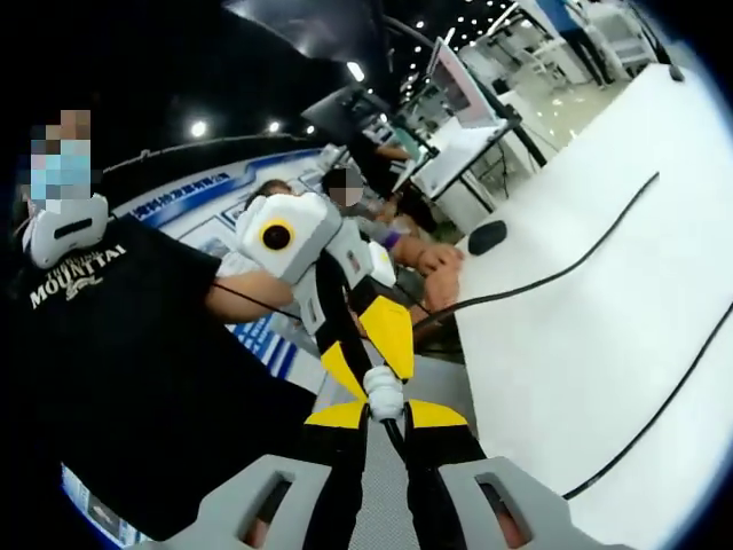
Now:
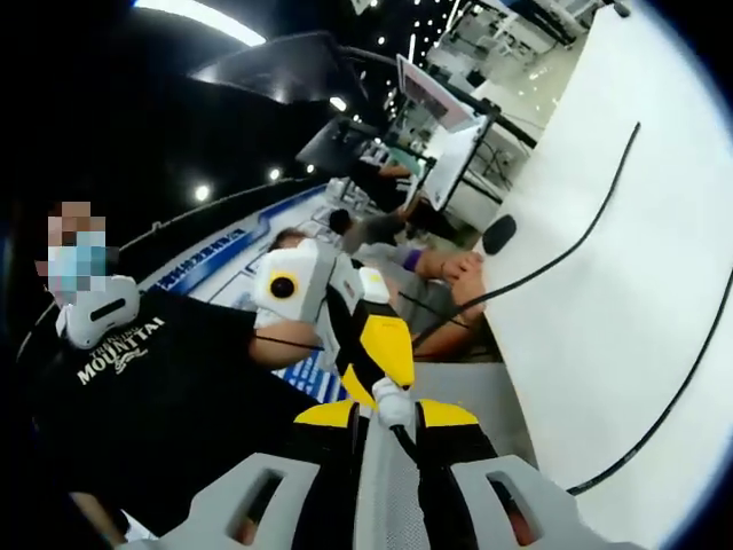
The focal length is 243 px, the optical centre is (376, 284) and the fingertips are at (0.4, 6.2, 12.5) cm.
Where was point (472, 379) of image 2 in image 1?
[432, 375]
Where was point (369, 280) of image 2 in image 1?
[378, 257]
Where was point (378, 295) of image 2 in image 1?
[386, 276]
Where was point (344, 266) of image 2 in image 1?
[350, 234]
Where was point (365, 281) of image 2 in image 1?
[375, 257]
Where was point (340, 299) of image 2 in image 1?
[338, 268]
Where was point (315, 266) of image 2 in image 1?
[319, 224]
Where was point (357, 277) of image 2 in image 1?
[366, 251]
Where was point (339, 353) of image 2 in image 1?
[323, 326]
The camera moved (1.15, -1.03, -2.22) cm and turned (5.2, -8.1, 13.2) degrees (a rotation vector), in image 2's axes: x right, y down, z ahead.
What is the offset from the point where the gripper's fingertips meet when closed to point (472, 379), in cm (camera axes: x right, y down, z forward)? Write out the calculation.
In image 1: (432, 375)
Lens distortion: too large to triangulate
Depth: about 33.2 cm
Right of the camera: about 14.7 cm
Down from the camera: about 14.6 cm
From the fingertips = (right, down, depth) - fingertips = (14.7, 14.6, 33.2) - (0.4, 6.2, 12.5) = (14.3, 8.4, 20.7) cm
If I closed now, would that point be between the fingertips? no
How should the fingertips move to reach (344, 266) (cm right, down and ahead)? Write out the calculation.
In image 1: (350, 234)
Lens distortion: too large to triangulate
Depth: about 19.6 cm
Right of the camera = (x - centre x) * depth / focal length = (344 - 376) * 19.6 / 243 = -2.6 cm
Down from the camera = (y - centre y) * depth / focal length = (266 - 284) * 19.6 / 243 = -1.5 cm
From the fingertips = (right, down, depth) - fingertips = (-2.6, -1.5, 19.6) - (0.4, 6.2, 12.5) = (-3.0, -7.7, 7.1) cm
If I closed now, would that point be between the fingertips? no
